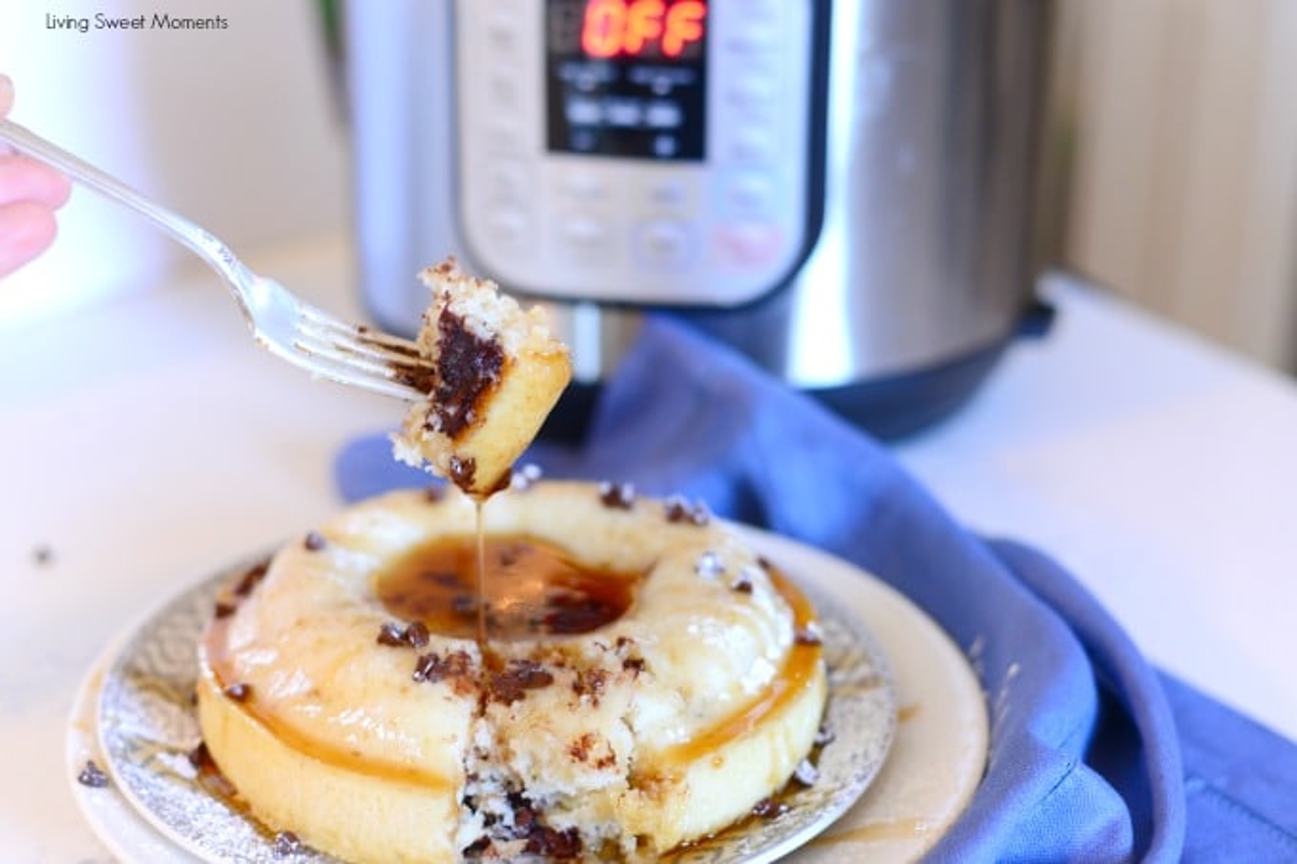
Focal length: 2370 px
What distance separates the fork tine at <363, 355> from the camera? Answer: About 26.3in
